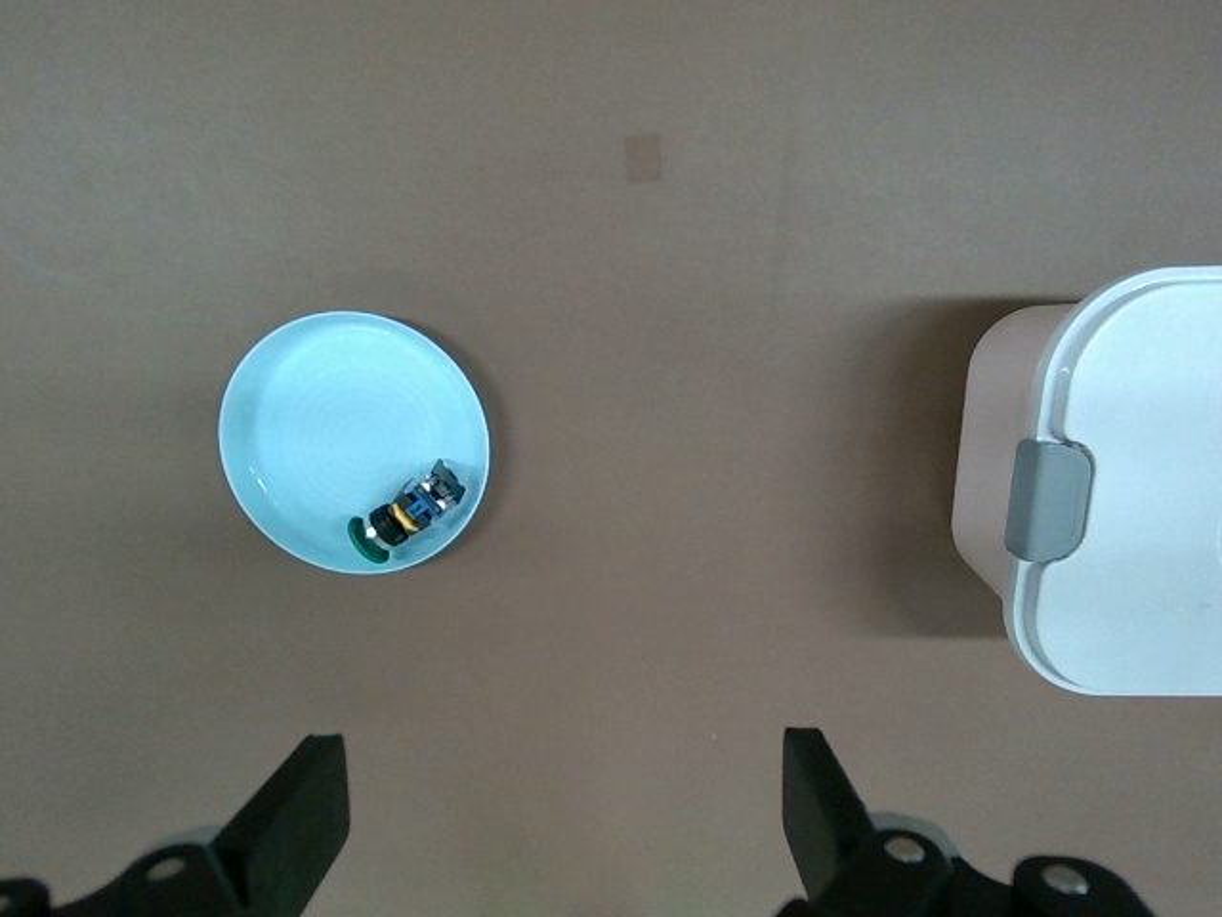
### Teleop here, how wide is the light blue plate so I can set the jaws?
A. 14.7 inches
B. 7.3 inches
B

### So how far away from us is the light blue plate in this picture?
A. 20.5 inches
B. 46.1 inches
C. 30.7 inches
A

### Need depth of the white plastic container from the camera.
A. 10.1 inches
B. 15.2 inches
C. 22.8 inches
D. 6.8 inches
B

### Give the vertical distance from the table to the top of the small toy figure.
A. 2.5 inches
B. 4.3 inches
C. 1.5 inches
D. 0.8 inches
C

